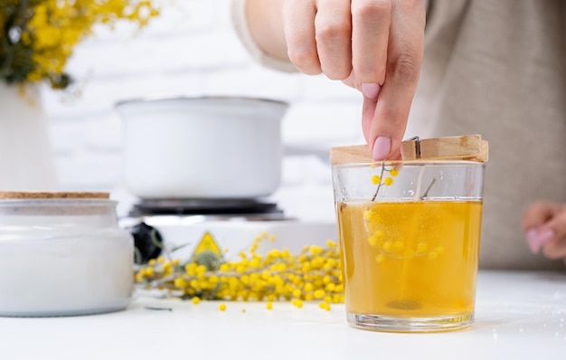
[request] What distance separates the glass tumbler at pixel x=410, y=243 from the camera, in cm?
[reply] 66.5
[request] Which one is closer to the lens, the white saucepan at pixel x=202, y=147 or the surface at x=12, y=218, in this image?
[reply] surface at x=12, y=218
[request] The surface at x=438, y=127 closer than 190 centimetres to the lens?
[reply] Yes
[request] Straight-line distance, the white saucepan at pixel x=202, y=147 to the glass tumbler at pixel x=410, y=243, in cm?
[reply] 32.6
